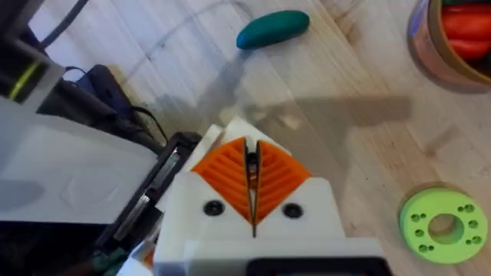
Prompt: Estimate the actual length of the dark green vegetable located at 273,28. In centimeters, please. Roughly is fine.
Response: 9

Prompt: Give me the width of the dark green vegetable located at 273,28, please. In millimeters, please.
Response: 35

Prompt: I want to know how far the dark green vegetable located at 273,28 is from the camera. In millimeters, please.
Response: 328

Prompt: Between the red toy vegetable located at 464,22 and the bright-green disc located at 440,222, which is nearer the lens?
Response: red toy vegetable

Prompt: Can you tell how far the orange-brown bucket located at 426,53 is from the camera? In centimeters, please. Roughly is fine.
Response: 29

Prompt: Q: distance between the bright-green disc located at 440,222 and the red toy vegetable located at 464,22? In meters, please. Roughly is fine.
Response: 0.23

